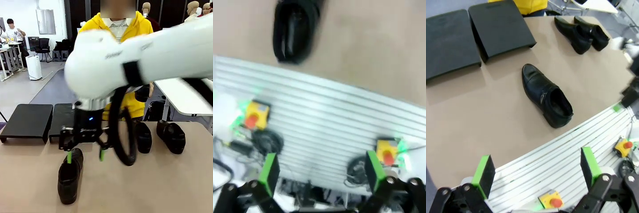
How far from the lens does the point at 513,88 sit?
592 mm

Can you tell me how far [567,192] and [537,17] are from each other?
889 mm

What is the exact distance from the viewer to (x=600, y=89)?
2.391 ft

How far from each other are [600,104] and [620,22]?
3.33 metres

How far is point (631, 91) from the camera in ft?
1.13

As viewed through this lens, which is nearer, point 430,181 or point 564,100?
point 564,100

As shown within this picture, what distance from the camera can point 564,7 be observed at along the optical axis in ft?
6.39

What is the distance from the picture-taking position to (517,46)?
1.922 ft

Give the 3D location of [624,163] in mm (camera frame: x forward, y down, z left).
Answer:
(759, 317, -509)

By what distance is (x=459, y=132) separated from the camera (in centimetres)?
47.8

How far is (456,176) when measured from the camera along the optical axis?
1.399 ft

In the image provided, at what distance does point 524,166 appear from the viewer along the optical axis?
636 millimetres

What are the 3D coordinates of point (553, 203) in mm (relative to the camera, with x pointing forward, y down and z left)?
(521, 360, -78)

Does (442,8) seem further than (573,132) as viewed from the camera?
Yes

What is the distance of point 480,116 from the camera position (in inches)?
20.41

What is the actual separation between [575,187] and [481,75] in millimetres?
628

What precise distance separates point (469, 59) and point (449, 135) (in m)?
0.26

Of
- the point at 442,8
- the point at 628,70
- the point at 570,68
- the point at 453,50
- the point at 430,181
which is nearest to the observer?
the point at 453,50

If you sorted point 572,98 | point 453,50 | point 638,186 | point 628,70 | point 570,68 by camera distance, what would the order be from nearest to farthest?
point 638,186
point 453,50
point 572,98
point 570,68
point 628,70

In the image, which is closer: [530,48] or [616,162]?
[530,48]

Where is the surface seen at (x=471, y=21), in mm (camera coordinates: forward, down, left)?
(547, -337, 243)

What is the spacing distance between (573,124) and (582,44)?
39.0 centimetres

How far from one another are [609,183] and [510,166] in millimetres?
588
